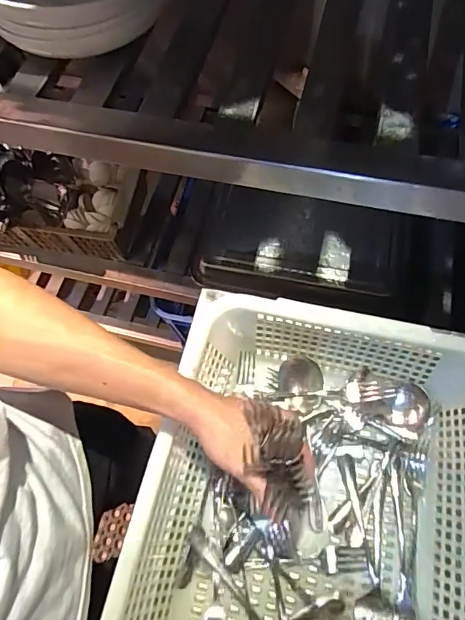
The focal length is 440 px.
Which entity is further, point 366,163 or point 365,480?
point 365,480

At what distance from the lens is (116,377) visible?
401 millimetres

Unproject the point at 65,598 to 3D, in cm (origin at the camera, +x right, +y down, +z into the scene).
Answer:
(-15.8, 27.0, 47.5)

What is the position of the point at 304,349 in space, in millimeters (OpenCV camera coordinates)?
(95, 44, 580)

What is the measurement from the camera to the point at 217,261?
2.567ft

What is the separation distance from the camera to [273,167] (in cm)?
40.0

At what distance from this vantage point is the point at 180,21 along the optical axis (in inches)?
19.51

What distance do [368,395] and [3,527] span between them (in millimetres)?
404

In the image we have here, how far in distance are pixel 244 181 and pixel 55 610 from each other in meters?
0.44

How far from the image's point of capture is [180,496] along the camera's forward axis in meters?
0.53

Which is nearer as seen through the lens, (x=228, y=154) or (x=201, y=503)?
(x=228, y=154)

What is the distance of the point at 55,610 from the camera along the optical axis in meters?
0.46

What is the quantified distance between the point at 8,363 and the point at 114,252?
0.45 meters

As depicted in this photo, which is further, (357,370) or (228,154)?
(357,370)

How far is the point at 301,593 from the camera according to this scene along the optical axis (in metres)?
0.53

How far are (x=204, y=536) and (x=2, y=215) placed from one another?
580mm

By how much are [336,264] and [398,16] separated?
38.9 centimetres

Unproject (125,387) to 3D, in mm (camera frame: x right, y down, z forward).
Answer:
(-92, 63, 407)

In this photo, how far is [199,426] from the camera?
420 mm

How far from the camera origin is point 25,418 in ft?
1.57

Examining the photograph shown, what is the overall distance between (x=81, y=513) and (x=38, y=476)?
0.270 feet
